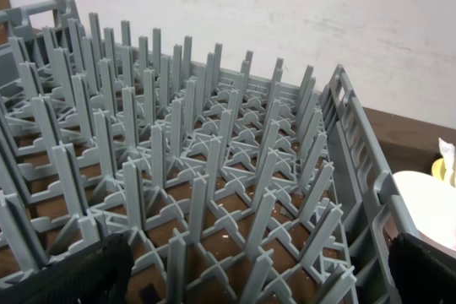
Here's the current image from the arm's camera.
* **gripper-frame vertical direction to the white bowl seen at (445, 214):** Down
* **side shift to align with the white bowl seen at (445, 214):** Right: 234 mm
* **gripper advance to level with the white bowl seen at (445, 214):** 199 mm
